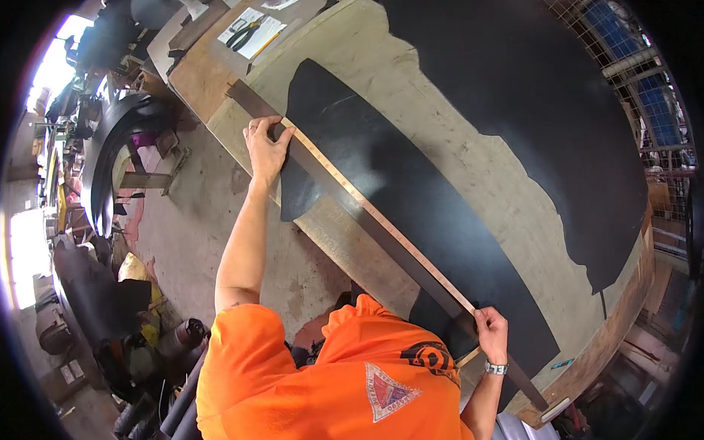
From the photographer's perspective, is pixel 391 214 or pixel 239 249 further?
pixel 391 214

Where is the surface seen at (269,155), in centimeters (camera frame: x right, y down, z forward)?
(-16.0, -12.6, 41.3)

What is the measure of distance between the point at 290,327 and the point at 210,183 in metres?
1.169

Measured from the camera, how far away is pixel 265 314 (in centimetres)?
26.3

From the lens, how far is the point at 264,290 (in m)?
1.429

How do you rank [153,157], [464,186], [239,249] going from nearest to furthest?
[239,249]
[464,186]
[153,157]

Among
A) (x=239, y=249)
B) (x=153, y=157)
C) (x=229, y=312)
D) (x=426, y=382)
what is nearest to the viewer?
(x=426, y=382)

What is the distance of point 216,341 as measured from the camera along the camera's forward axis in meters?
0.205

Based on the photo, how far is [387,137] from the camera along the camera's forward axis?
0.453 metres

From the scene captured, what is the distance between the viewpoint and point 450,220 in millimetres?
460

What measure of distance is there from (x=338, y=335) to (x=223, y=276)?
23.4cm

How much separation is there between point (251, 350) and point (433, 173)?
1.461 feet

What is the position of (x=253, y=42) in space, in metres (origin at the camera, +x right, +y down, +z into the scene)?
(-0.279, -0.508, 0.462)

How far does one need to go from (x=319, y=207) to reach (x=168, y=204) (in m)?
1.774

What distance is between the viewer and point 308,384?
0.165 metres

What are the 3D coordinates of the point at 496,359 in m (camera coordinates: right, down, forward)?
(0.299, 0.283, 0.337)

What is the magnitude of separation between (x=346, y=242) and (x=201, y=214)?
1452mm

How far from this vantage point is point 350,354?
1.034 feet

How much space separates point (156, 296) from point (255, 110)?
6.966ft

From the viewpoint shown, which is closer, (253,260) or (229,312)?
(229,312)

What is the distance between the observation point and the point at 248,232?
1.221 ft

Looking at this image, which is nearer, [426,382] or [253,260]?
[426,382]

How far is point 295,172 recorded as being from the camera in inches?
18.56
